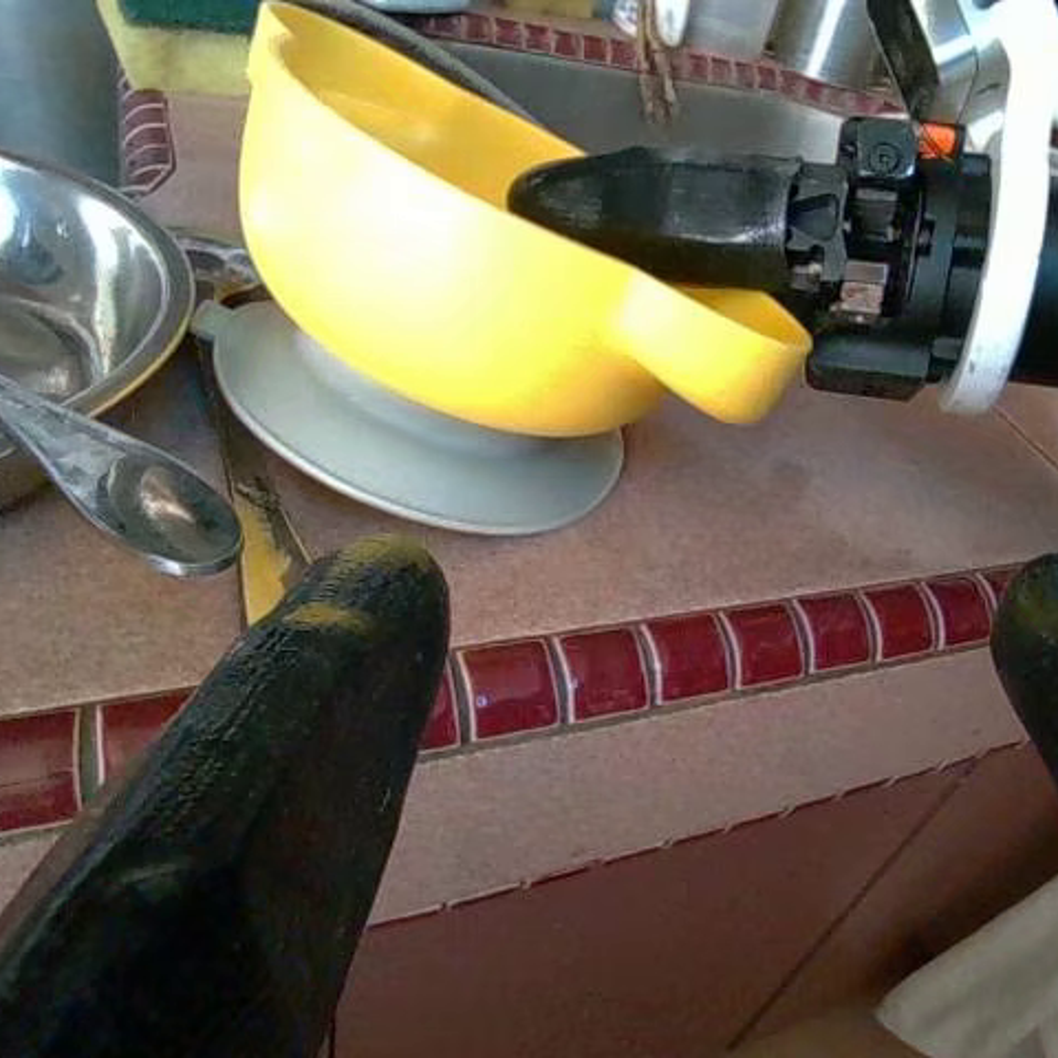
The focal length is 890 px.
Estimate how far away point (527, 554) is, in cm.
19.2
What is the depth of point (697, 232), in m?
0.190
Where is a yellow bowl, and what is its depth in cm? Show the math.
Location: (424, 265)
Edge pixels: (244, 143), (764, 413)
Apparent size = √((764 - 244)² + (413 - 143)²) = 586 px
Physical size ≈ 11.0 cm
Depth = focal length · physical size / apparent size = 890 · 11.0 / 586 = 16.7 cm
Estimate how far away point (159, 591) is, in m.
0.160
